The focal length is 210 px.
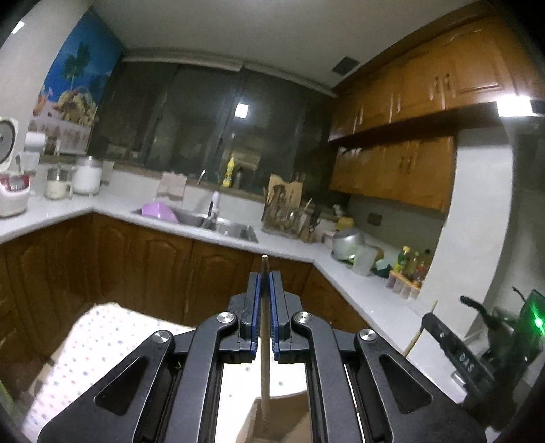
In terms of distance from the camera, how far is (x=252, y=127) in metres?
1.721

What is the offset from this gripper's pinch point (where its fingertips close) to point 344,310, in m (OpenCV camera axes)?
(0.353, 0.335, 0.669)

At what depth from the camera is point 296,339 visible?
6.8 centimetres

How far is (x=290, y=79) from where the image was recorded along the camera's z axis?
1632 millimetres

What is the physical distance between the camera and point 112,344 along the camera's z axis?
302 mm

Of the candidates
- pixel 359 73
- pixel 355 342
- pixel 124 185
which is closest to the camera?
pixel 355 342

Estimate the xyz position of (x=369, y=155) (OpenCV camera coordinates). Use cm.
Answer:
(74.6, -47.4, 127.6)

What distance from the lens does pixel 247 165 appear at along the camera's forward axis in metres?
1.756

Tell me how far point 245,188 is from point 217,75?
44.56 inches

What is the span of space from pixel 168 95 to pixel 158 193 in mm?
947

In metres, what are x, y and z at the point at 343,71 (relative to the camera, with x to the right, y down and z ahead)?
(0.682, -1.283, 1.333)

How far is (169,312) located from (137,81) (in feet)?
6.856

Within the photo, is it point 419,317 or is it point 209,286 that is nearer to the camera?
point 419,317

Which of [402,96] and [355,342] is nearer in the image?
[355,342]

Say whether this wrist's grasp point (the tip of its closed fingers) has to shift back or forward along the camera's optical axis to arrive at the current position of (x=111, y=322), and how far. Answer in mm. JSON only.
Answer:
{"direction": "forward", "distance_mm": 228}

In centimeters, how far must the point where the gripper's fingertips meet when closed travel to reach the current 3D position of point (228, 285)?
113.0

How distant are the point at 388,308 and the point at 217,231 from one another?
1.030m

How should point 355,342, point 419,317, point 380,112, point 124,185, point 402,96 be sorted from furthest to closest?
1. point 124,185
2. point 380,112
3. point 402,96
4. point 419,317
5. point 355,342

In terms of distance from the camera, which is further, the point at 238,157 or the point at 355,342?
the point at 238,157

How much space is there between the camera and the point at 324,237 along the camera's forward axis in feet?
5.552

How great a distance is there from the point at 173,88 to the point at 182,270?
5.324 ft

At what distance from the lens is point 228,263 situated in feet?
3.834

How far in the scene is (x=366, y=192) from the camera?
49.34 inches

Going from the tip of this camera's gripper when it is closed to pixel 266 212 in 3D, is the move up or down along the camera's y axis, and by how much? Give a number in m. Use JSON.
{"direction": "up", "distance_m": 0.115}

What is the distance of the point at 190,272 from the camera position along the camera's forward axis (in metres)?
1.147

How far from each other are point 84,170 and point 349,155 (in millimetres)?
2018

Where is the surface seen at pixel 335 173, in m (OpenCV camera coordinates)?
(0.638, -0.438, 1.718)
